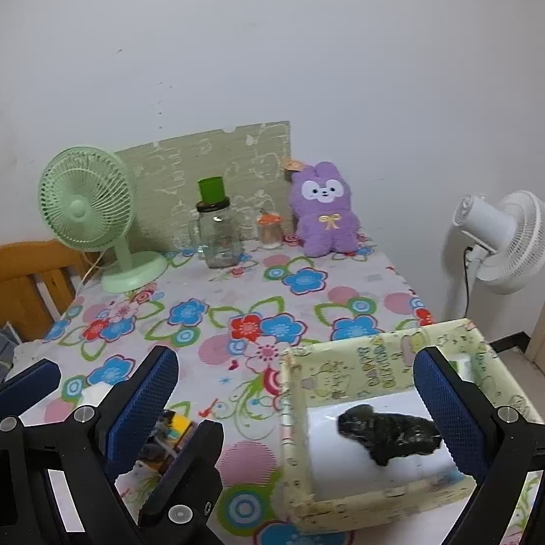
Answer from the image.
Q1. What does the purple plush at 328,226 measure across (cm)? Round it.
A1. That'd be about 12 centimeters.

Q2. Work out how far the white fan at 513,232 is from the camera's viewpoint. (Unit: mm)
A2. About 628 millimeters.

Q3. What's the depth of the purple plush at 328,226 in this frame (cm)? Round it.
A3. Approximately 64 centimeters.

